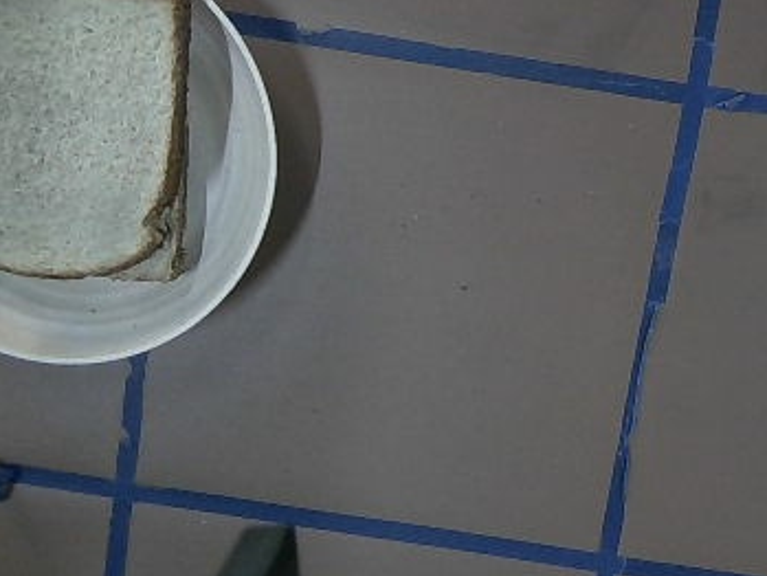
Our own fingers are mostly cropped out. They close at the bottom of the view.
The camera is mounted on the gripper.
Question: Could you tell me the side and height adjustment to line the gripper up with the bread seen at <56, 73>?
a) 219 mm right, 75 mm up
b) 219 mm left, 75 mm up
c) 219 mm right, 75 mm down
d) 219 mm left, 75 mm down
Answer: b) 219 mm left, 75 mm up

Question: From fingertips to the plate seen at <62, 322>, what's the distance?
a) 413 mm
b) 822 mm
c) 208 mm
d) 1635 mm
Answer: a) 413 mm

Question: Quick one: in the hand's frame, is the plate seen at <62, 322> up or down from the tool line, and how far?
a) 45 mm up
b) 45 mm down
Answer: b) 45 mm down

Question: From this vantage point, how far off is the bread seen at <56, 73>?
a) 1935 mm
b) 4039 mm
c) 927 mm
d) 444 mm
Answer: d) 444 mm

